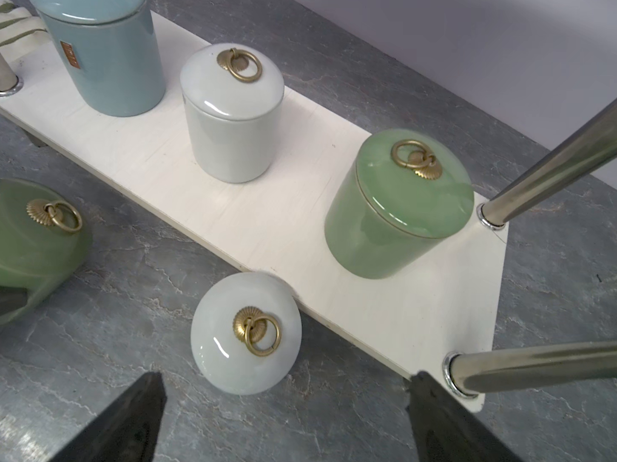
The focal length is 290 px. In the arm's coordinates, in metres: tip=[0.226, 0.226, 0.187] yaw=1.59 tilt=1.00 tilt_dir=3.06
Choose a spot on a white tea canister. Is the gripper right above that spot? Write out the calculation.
White tea canister: pixel (245, 330)
Spot straight below the gripper: (252, 401)
Error right in the image ≈ -0.012 m
Error up in the image ≈ 0.035 m
Image right, in the arm's axes = (cos(yaw), sin(yaw)) = (cos(1.59), sin(1.59)) = (-0.019, 1.000)
Image up, in the arm's axes = (-sin(yaw), cos(yaw)) = (-1.000, -0.019)
Move = error right · image right + error up · image up = -0.012 · (-0.019, 1.000) + 0.035 · (-1.000, -0.019) = (-0.035, -0.013) m
Goal = tip + move = (0.226, 0.226) + (-0.035, -0.013) = (0.191, 0.213) m
Length of the move = √((-0.035)² + (-0.013)²) = 0.037 m
Lined up (within 0.02 m)? 0.037 ≥ 0.02, so no
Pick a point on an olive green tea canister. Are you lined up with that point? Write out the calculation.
Olive green tea canister: pixel (404, 199)
Spot straight below the gripper: (252, 401)
Error right in the image ≈ 0.076 m
Error up in the image ≈ 0.097 m
Image right, in the arm's axes = (cos(yaw), sin(yaw)) = (cos(1.59), sin(1.59)) = (-0.019, 1.000)
Image up, in the arm's axes = (-sin(yaw), cos(yaw)) = (-1.000, -0.019)
Move = error right · image right + error up · image up = 0.076 · (-0.019, 1.000) + 0.097 · (-1.000, -0.019) = (-0.098, 0.074) m
Goal = tip + move = (0.226, 0.226) + (-0.098, 0.074) = (0.128, 0.300) m
Length of the move = √((-0.098)² + 0.074²) = 0.123 m
Lined up (within 0.02 m)? 0.123 ≥ 0.02, so no
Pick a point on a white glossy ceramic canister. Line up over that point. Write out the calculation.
White glossy ceramic canister: pixel (231, 77)
Spot straight below the gripper: (252, 401)
Error right in the image ≈ -0.035 m
Error up in the image ≈ 0.176 m
Image right, in the arm's axes = (cos(yaw), sin(yaw)) = (cos(1.59), sin(1.59)) = (-0.019, 1.000)
Image up, in the arm's axes = (-sin(yaw), cos(yaw)) = (-1.000, -0.019)
Move = error right · image right + error up · image up = -0.035 · (-0.019, 1.000) + 0.176 · (-1.000, -0.019) = (-0.175, -0.038) m
Goal = tip + move = (0.226, 0.226) + (-0.175, -0.038) = (0.051, 0.188) m
Length of the move = √((-0.175)² + (-0.038)²) = 0.179 m
Lined up to begin with (within 0.02 m)? 0.179 ≥ 0.02, so no
